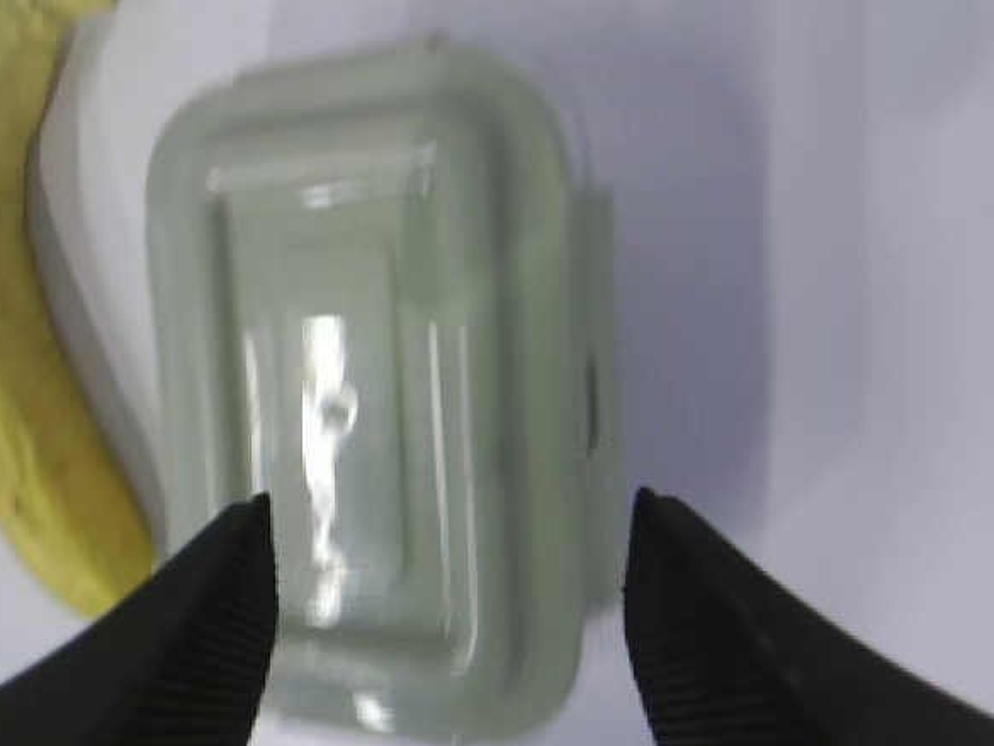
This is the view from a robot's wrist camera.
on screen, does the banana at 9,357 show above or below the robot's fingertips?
The banana at 9,357 appears above the robot's fingertips in the image.

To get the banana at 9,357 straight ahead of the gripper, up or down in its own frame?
The gripper should go down.

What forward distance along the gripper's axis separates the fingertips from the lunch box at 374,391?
Roughly 6.0 centimeters ahead of the tips.

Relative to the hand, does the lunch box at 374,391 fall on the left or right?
My answer: left.

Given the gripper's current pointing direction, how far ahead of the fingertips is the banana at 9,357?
Something like 13.9 centimeters.

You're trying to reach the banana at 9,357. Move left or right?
The answer is left.

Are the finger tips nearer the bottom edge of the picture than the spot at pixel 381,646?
No.

